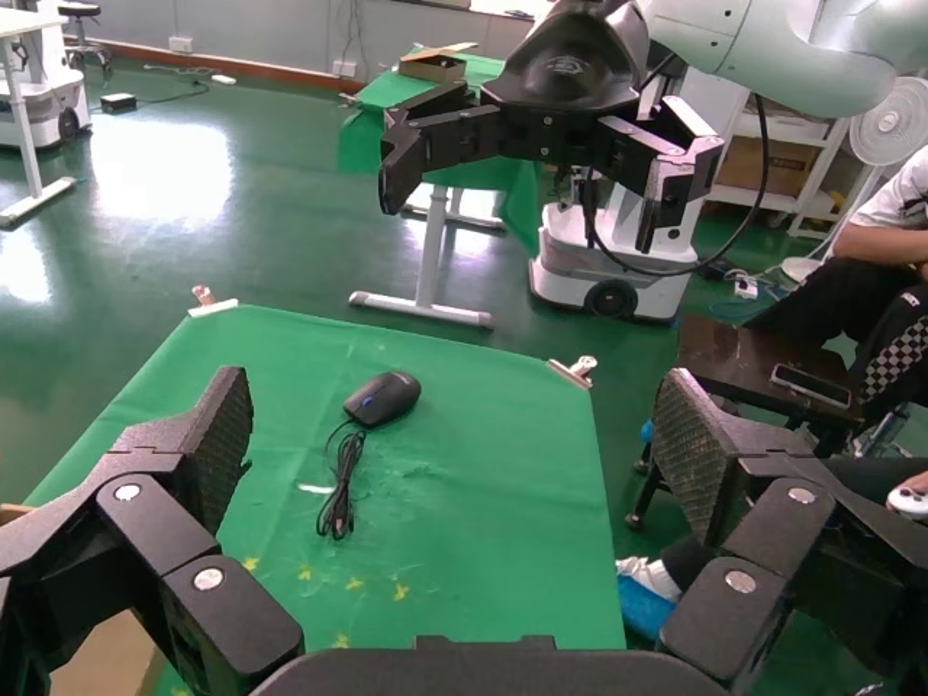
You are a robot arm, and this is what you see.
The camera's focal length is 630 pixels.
lens-to-mouse at (x=384, y=396) distance: 29.7 inches.
required jaw opening for the mouse at (x=384, y=396): 2.2 inches.
